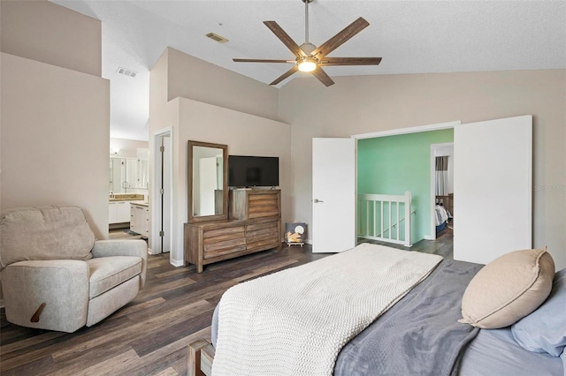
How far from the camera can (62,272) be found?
2.01 m

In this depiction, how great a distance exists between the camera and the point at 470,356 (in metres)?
0.93

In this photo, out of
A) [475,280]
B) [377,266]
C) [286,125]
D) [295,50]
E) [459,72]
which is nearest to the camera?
[475,280]

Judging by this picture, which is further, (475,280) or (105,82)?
(105,82)

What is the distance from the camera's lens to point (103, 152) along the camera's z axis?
3.19m

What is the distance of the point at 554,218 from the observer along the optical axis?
2959 millimetres

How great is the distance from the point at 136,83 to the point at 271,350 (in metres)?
5.23

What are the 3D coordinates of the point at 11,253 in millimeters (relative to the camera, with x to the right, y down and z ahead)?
(-2277, 554, 2199)

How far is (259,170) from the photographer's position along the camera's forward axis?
4.73 m

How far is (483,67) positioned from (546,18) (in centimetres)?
112

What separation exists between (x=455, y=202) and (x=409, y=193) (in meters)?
1.35

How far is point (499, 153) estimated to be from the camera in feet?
10.4

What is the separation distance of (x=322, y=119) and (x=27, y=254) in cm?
453

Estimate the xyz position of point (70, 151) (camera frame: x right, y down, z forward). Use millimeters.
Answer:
(-2384, -411, 2934)

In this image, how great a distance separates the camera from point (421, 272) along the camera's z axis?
1.75 m

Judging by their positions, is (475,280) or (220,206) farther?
(220,206)

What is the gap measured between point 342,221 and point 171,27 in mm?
3988

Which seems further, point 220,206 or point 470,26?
point 220,206

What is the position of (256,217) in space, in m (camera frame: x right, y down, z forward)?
(-0.43, 0.49, 4.33)

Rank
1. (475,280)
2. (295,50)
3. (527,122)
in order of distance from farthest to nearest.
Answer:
(527,122)
(295,50)
(475,280)

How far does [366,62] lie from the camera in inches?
102

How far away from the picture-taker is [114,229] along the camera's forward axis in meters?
6.55

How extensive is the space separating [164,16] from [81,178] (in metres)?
2.32
